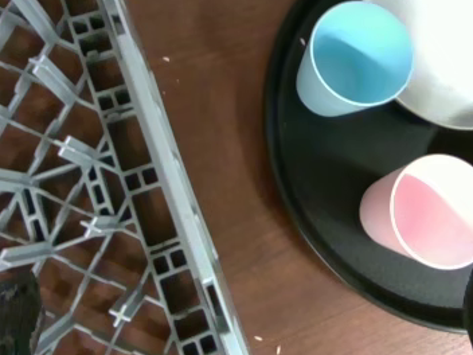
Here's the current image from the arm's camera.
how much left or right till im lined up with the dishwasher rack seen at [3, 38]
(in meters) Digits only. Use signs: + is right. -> -0.203
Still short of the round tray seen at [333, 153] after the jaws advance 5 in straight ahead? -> yes
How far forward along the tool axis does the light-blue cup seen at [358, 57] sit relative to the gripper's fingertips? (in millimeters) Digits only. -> 276
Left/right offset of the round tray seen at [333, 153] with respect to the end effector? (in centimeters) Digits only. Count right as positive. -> 6.7
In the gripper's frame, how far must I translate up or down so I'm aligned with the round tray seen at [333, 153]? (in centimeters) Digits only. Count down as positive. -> 10.6
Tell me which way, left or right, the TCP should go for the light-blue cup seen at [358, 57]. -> right
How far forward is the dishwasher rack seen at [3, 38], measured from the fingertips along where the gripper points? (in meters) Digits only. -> 0.277
